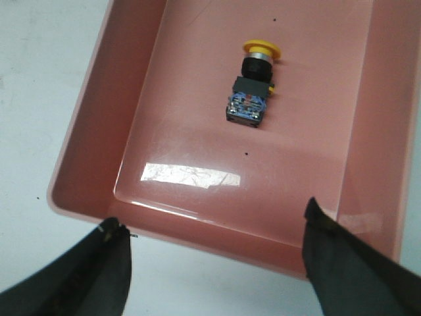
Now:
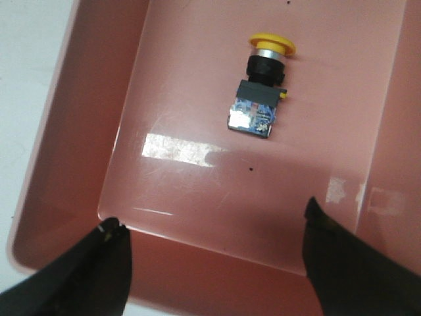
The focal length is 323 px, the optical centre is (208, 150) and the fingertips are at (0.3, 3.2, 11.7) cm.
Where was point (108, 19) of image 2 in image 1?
[130, 29]
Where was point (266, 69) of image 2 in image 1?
[257, 68]
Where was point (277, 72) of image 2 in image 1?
[266, 71]
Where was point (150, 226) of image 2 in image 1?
[159, 203]
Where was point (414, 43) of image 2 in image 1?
[378, 49]
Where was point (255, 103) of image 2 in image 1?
[248, 95]
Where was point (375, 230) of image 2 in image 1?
[354, 202]
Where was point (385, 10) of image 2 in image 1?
[355, 26]
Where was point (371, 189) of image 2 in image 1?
[350, 172]
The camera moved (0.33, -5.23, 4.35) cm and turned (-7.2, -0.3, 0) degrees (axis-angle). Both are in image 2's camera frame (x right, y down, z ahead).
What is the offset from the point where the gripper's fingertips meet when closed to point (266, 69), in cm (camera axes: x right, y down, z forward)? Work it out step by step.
In image 1: (257, 68)
Lens distortion: small
Without the rotation = (257, 68) rotated by (7.2, 0.3, 0) degrees = (261, 23)
Disparity in y = 23 - 69 = -46 px
Pixels from centre = 23 - 150 = -127 px
Depth = (focal length * move down - pixels from centre * move ahead) / disparity = (323 * (-5.23) - (-127) * 4.35) / (-46) = (-1689.29 - (-552.45)) / (-46) = -1136.84 / (-46) = 24.7 cm
Right of the camera = (x - centre x) * depth / focal length = (266 - 208) * 24.7 / 323 = 4.4 cm
Down from the camera = (y - centre y) * depth / focal length = (69 - 150) * 24.7 / 323 = -6.2 cm
Offset = (right, down, depth) - fingertips = (4.4, -6.2, 24.7) - (0.3, 3.2, 11.7) = (4.1, -9.4, 13.0) cm
Would the fingertips close on that exact spot? no
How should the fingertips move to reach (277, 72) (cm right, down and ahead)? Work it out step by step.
In image 1: (266, 71)
Lens distortion: small
Without the rotation = (266, 71) rotated by (7.2, 0.3, 0) degrees = (270, 26)
Disparity in y = 26 - 72 = -46 px
Pixels from centre = 26 - 150 = -124 px
Depth = (focal length * move down - pixels from centre * move ahead) / disparity = (323 * (-5.23) - (-124) * 4.35) / (-46) = (-1689.29 - (-539.4)) / (-46) = -1149.89 / (-46) = 25.0 cm
Right of the camera = (x - centre x) * depth / focal length = (277 - 208) * 25.0 / 323 = 5.3 cm
Down from the camera = (y - centre y) * depth / focal length = (72 - 150) * 25.0 / 323 = -6.0 cm
Offset = (right, down, depth) - fingertips = (5.3, -6.0, 25.0) - (0.3, 3.2, 11.7) = (5.0, -9.2, 13.3) cm
Would the fingertips close on that exact spot? no
